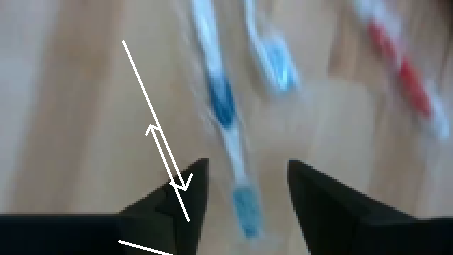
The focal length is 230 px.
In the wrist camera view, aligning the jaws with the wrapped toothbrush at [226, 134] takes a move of 1.1 centimeters left and 0.1 centimeters up.
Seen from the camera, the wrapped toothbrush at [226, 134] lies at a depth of 14.5 centimeters.
